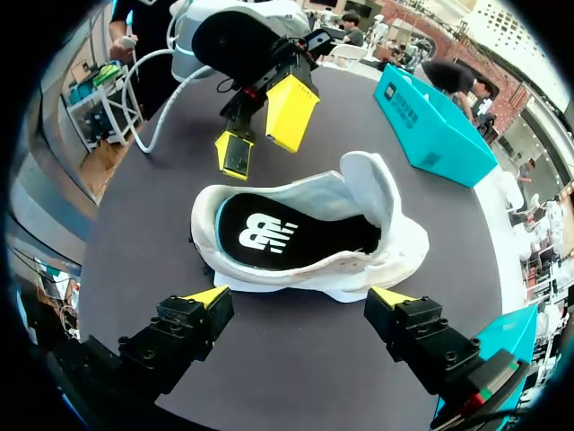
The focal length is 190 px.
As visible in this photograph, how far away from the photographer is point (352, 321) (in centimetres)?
20.9

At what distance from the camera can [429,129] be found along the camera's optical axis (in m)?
0.30

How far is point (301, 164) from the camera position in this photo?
1.000ft

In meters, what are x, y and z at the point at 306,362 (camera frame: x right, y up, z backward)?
(0.007, -0.167, -0.178)

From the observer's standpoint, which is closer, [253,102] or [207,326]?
[207,326]

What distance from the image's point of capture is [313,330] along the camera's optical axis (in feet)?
0.65

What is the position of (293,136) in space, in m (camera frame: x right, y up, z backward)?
(-0.004, 0.047, -0.100)

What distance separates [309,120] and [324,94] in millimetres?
167

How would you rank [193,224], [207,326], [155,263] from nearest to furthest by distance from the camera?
[207,326]
[193,224]
[155,263]

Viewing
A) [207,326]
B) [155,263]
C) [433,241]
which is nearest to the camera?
[207,326]

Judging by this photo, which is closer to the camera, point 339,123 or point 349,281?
point 349,281

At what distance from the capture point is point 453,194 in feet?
1.21

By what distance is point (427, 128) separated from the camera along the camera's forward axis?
0.992 feet

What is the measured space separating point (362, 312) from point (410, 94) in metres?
0.49

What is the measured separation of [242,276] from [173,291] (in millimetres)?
130

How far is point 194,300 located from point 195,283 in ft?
0.50

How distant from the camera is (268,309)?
20.1 cm

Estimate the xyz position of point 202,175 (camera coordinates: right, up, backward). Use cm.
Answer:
(-15.5, 7.1, -26.4)

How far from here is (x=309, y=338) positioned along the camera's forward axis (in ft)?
0.63

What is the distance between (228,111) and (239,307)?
21.5 centimetres

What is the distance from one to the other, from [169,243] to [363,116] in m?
0.51

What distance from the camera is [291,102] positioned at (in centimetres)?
9.3

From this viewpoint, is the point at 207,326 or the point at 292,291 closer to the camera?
the point at 207,326
